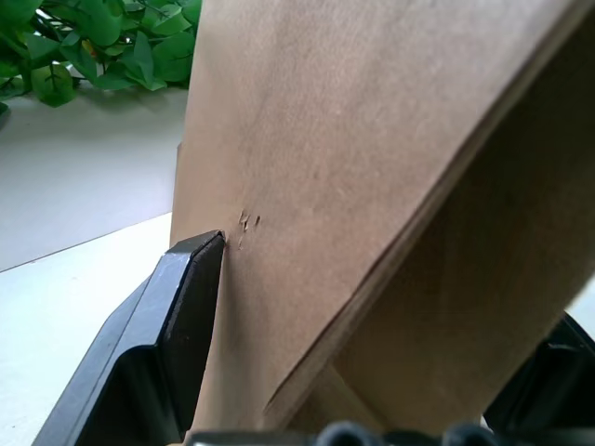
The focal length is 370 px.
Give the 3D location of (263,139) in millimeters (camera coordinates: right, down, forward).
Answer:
(-8, -21, 85)

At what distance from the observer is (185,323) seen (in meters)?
0.068

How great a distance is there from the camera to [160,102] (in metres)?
0.322

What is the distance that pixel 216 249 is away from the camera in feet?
0.303

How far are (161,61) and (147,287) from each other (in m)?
0.294

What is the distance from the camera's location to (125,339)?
2.38 inches

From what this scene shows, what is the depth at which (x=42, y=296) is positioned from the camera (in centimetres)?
16.3

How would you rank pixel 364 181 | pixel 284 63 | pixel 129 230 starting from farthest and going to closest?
pixel 129 230, pixel 284 63, pixel 364 181

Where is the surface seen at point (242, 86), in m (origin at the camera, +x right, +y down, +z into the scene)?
(-0.016, -0.042, 0.107)

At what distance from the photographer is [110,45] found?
273mm

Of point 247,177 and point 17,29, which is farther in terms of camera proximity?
point 17,29

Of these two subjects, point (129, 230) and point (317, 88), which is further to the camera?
point (129, 230)

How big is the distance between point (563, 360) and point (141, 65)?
1.027 feet

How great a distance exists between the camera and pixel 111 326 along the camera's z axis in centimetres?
6.4

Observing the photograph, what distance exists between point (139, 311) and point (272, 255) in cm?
2.6

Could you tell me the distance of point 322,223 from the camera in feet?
0.197

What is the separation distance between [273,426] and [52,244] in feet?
0.575

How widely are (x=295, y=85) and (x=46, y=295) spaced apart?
15.7 cm

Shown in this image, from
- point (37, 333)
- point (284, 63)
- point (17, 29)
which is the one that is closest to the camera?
point (284, 63)

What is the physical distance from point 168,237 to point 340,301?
16.5cm

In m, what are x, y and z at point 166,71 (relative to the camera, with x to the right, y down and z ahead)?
(-0.111, -0.138, 0.314)

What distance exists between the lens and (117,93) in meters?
0.327

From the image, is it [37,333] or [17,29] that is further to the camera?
[17,29]
